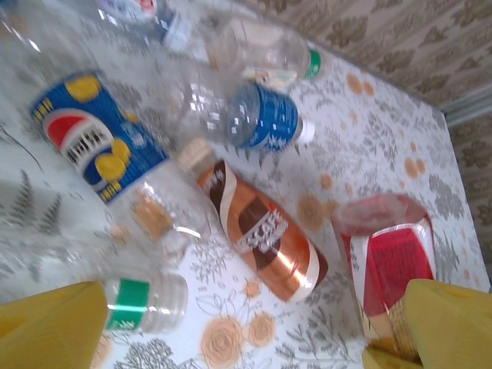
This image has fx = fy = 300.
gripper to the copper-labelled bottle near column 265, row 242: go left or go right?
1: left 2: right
2
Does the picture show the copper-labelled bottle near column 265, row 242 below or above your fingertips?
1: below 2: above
2
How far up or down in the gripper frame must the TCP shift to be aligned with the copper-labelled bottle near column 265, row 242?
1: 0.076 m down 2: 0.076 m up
1
